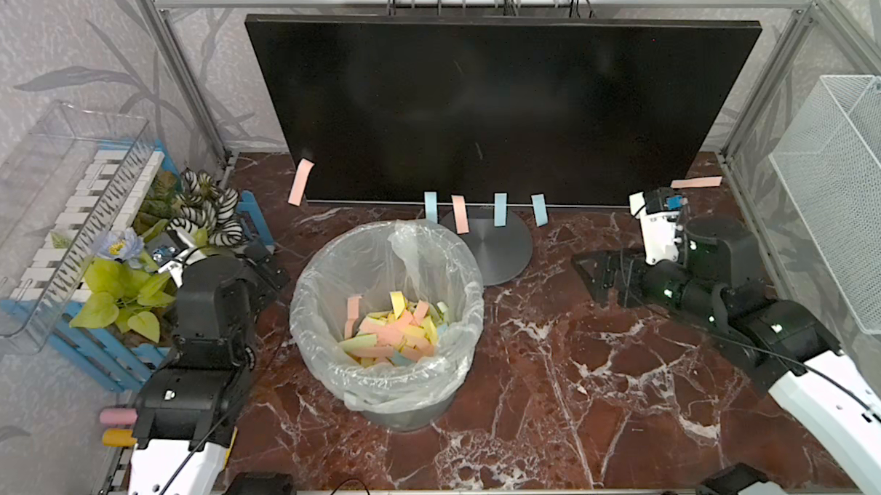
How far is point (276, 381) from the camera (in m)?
0.896
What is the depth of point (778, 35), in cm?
104.7
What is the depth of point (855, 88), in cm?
82.4
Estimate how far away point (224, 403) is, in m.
0.482
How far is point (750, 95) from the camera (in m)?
1.157
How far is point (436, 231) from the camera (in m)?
0.757
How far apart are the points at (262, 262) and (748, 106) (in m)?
1.050
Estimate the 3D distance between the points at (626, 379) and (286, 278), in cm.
58.5
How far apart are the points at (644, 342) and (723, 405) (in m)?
0.150
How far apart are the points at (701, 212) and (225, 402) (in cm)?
99.0
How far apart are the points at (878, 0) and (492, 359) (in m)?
0.856
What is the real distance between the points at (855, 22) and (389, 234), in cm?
85.4
